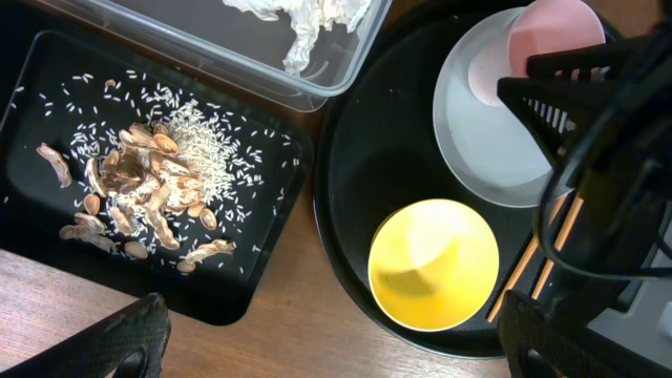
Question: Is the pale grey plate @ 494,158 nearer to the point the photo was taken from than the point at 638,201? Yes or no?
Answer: no

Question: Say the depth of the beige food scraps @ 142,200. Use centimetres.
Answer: 30.3 cm

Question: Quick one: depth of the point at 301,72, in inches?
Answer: 12.1 in

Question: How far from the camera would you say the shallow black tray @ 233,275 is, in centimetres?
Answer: 32.6 cm

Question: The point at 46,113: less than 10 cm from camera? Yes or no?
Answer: no

